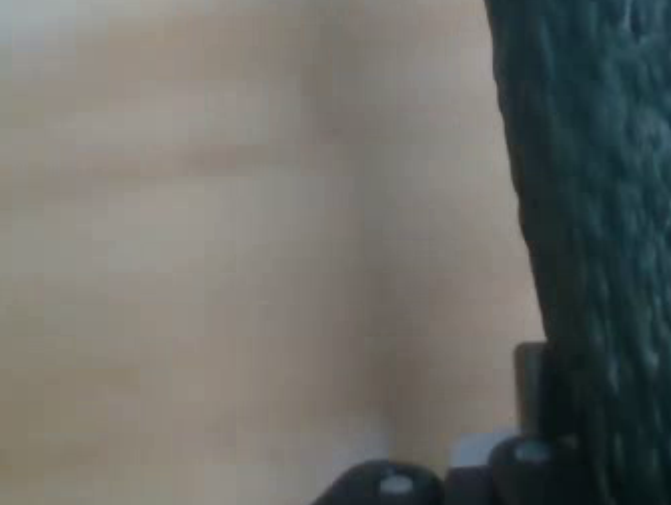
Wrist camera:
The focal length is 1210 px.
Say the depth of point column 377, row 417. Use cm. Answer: 28.9 cm
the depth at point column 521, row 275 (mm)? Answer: 297 mm
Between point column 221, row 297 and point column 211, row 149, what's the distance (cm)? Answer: 4.0 cm
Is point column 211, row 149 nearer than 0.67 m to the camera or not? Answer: yes
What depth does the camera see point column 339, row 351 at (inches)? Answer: 11.6 in
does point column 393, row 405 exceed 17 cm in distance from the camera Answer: yes
